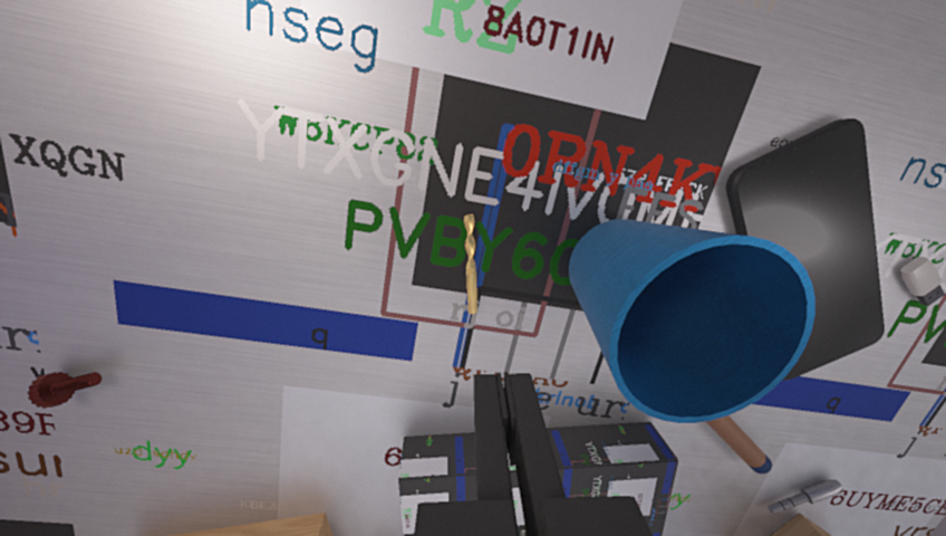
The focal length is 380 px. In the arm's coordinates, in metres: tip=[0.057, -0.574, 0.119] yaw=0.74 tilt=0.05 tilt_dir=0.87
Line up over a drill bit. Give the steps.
Drill bit: pixel (471, 266)
Spot straight below the gripper: (474, 272)
Offset right in the picture ≈ -0.002 m
Offset up in the picture ≈ 0.003 m
Picture right, in the arm's axes = (cos(yaw), sin(yaw)) = (cos(0.74), sin(0.74)) = (0.738, 0.674)
Picture up, in the arm's axes = (-sin(yaw), cos(yaw)) = (-0.674, 0.738)
Move = offset right · picture right + offset up · picture up = -0.002 · (0.738, 0.674) + 0.003 · (-0.674, 0.738) = (-0.003, 0.001) m
Goal = tip + move = (0.057, -0.574) + (-0.003, 0.001) = (0.054, -0.573) m
Distance to move = √((-0.003)² + 0.001²) = 0.003 m
Lined up to begin with (within 0.02 m)? 0.003 < 0.02, so yes
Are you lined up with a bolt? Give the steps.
Bolt: pixel (59, 388)
Spot straight below the gripper: (474, 272)
Offset right in the picture ≈ -0.234 m
Offset up in the picture ≈ -0.057 m
Picture right, in the arm's axes = (cos(yaw), sin(yaw)) = (cos(0.74), sin(0.74)) = (0.738, 0.674)
Picture up, in the arm's axes = (-sin(yaw), cos(yaw)) = (-0.674, 0.738)
Move = offset right · picture right + offset up · picture up = -0.234 · (0.738, 0.674) + (-0.057) · (-0.674, 0.738) = (-0.134, -0.200) m
Goal = tip + move = (0.057, -0.574) + (-0.134, -0.200) = (-0.077, -0.774) m
Distance to move = √((-0.134)² + (-0.200)²) = 0.241 m
Lined up (within 0.02 m)? 0.241 ≥ 0.02, so no
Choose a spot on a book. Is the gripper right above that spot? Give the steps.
Book: pixel (578, 459)
Spot straight below the gripper: (474, 272)
Offset right in the picture ≈ 0.063 m
Offset up in the picture ≈ -0.120 m
Picture right, in the arm's axes = (cos(yaw), sin(yaw)) = (cos(0.74), sin(0.74)) = (0.738, 0.674)
Picture up, in the arm's axes = (-sin(yaw), cos(yaw)) = (-0.674, 0.738)
Move = offset right · picture right + offset up · picture up = 0.063 · (0.738, 0.674) + (-0.120) · (-0.674, 0.738) = (0.127, -0.046) m
Goal = tip + move = (0.057, -0.574) + (0.127, -0.046) = (0.184, -0.620) m
Distance to move = √(0.127² + (-0.046)²) = 0.135 m
Lined up (within 0.02 m)? 0.135 ≥ 0.02, so no
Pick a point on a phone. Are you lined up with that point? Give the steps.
Phone: pixel (821, 229)
Spot straight below the gripper: (474, 272)
Offset right in the picture ≈ 0.203 m
Offset up in the picture ≈ 0.019 m
Picture right, in the arm's axes = (cos(yaw), sin(yaw)) = (cos(0.74), sin(0.74)) = (0.738, 0.674)
Picture up, in the arm's axes = (-sin(yaw), cos(yaw)) = (-0.674, 0.738)
Move = offset right · picture right + offset up · picture up = 0.203 · (0.738, 0.674) + 0.019 · (-0.674, 0.738) = (0.137, 0.151) m
Goal = tip + move = (0.057, -0.574) + (0.137, 0.151) = (0.194, -0.423) m
Distance to move = √(0.137² + 0.151²) = 0.204 m
Lined up (within 0.02 m)? 0.204 ≥ 0.02, so no
